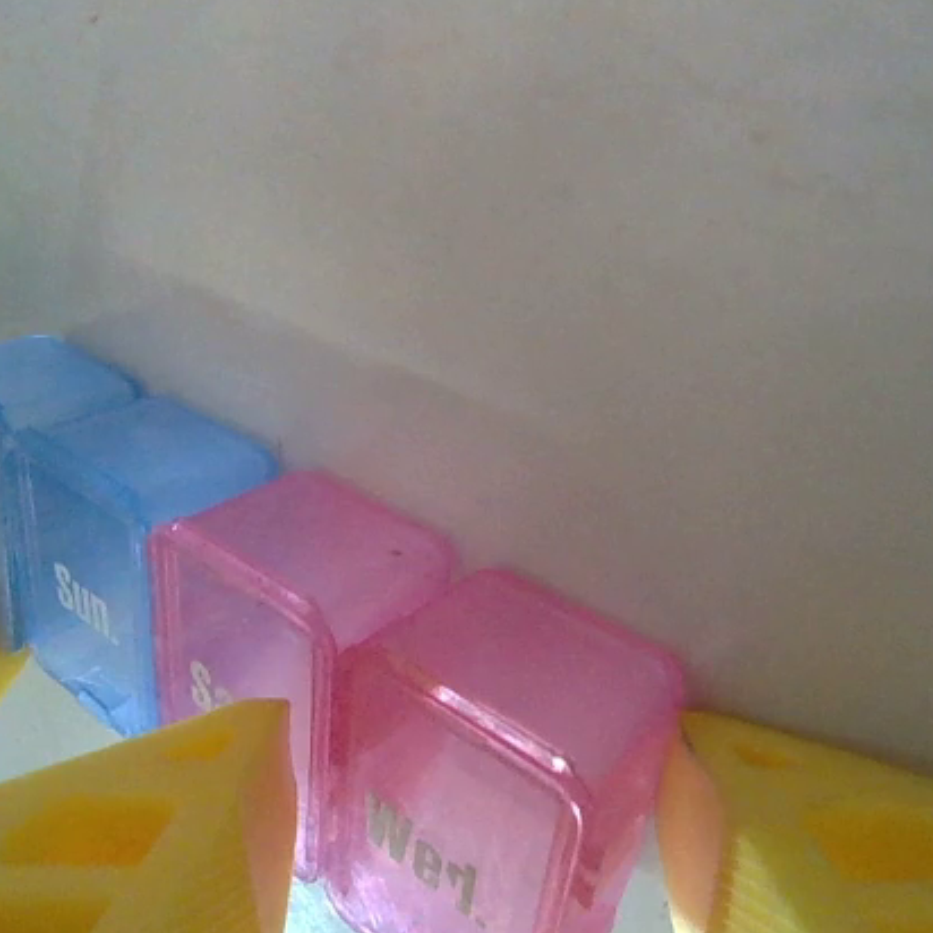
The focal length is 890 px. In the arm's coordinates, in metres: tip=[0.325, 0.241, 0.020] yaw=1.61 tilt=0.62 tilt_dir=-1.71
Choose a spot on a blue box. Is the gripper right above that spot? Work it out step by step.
Blue box: pixel (107, 476)
Going straight down, the gripper lands at: (486, 743)
Offset right in the picture: about -0.045 m
Offset up in the picture: about 0.024 m
Picture right, in the arm's axes = (cos(yaw), sin(yaw)) = (cos(1.61), sin(1.61)) = (-0.039, 0.999)
Picture up, in the arm's axes = (-sin(yaw), cos(yaw)) = (-0.999, -0.039)
Move = offset right * picture right + offset up * picture up = -0.045 * (-0.039, 0.999) + 0.024 * (-0.999, -0.039) = (-0.022, -0.046) m
Goal = tip + move = (0.325, 0.241) + (-0.022, -0.046) = (0.303, 0.195) m
Length of the move = sqrt((-0.022)^2 + (-0.046)^2) = 0.051 m
Lined up (within 0.02 m)? 0.051 >= 0.02, so no
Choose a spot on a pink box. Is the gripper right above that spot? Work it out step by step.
Pink box: pixel (506, 721)
Going straight down, the gripper lands at: (486, 743)
Offset right in the picture: about 0.010 m
Offset up in the picture: about 0.016 m
Picture right, in the arm's axes = (cos(yaw), sin(yaw)) = (cos(1.61), sin(1.61)) = (-0.039, 0.999)
Picture up, in the arm's axes = (-sin(yaw), cos(yaw)) = (-0.999, -0.039)
Move = offset right * picture right + offset up * picture up = 0.010 * (-0.039, 0.999) + 0.016 * (-0.999, -0.039) = (-0.016, 0.009) m
Goal = tip + move = (0.325, 0.241) + (-0.016, 0.009) = (0.309, 0.250) m
Length of the move = sqrt((-0.016)^2 + 0.009^2) = 0.018 m
Lined up (within 0.02 m)? 0.018 < 0.02, so yes
